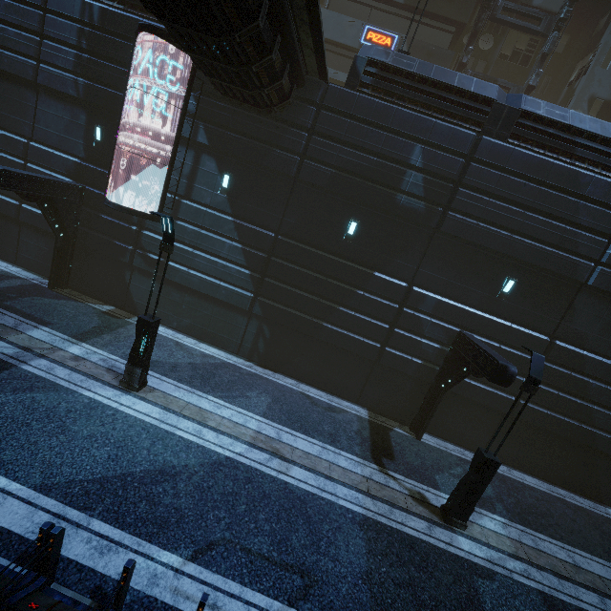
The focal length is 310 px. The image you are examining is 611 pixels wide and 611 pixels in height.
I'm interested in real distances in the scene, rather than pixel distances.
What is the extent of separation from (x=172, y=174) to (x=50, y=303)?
7552 millimetres

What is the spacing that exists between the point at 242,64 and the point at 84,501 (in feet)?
37.5

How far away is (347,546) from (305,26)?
561 inches

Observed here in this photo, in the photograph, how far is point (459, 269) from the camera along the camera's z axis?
12.4 meters

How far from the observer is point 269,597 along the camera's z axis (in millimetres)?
5793

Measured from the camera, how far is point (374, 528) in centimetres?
808

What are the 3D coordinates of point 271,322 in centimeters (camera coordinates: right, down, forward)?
(-154, 76, 1391)

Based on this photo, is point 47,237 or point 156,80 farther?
point 47,237

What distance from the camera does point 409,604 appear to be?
6.56 metres

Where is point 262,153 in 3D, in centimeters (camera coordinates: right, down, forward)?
(-176, -615, 1234)

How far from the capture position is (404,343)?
13.1m

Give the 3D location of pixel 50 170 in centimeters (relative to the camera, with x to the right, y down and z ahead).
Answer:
(-1166, -617, 1395)

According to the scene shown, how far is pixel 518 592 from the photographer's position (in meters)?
7.80

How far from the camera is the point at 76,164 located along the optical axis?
13.5 meters

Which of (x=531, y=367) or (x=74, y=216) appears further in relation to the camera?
(x=74, y=216)

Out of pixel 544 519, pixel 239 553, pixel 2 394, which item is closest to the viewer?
pixel 239 553

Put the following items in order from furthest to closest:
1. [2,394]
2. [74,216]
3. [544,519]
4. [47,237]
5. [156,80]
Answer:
[47,237], [74,216], [156,80], [544,519], [2,394]

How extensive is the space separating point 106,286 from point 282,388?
32.1 feet

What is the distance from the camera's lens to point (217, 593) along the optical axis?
18.2 ft

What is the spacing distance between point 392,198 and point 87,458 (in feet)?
41.1

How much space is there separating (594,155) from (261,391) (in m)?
15.3

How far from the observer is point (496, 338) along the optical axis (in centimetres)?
1249

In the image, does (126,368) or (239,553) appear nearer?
(239,553)
